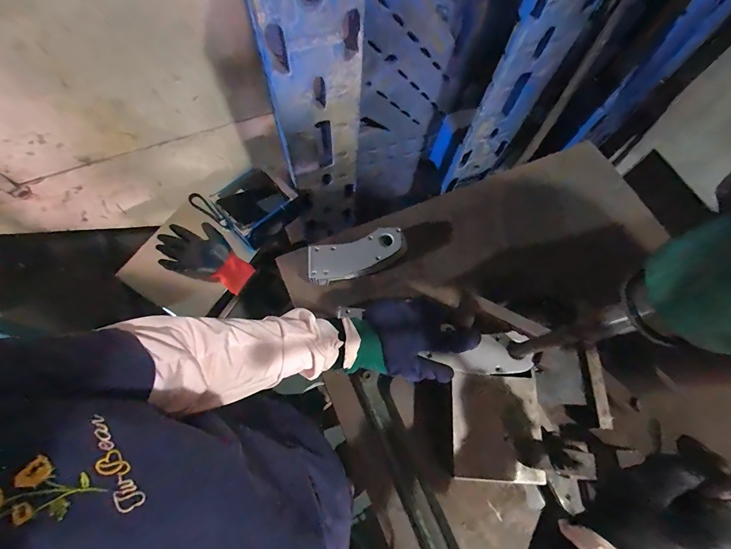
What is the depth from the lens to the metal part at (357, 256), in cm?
63.2
